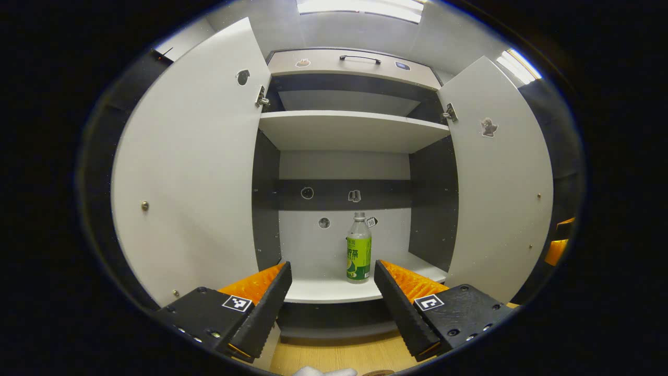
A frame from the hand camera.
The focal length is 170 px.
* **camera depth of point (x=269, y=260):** 39.1 cm.
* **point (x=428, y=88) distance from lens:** 32.7 cm.
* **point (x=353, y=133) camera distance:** 39.6 cm.
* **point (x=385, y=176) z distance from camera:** 57.9 cm.
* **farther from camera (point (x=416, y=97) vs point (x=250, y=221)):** Point (x=416, y=97).
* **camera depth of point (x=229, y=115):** 17.2 cm.
